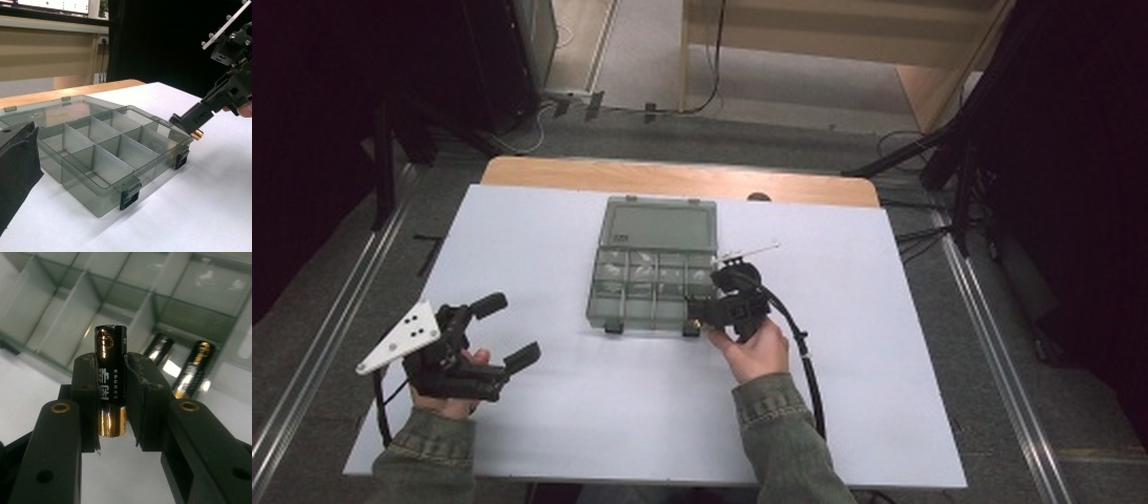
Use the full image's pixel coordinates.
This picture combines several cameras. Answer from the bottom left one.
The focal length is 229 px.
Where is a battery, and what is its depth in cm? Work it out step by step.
Location: (111, 380)
Endpoints: (110, 324), (110, 437)
Size in the image = 437 - 324 = 113 px
Actual size ≈ 4.3 cm
Depth = focal length × actual size / size in the image = 229 × 4.3 / 113 = 8.7 cm
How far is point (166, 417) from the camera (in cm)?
7.6
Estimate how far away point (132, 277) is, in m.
0.184
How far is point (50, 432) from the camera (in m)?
0.061
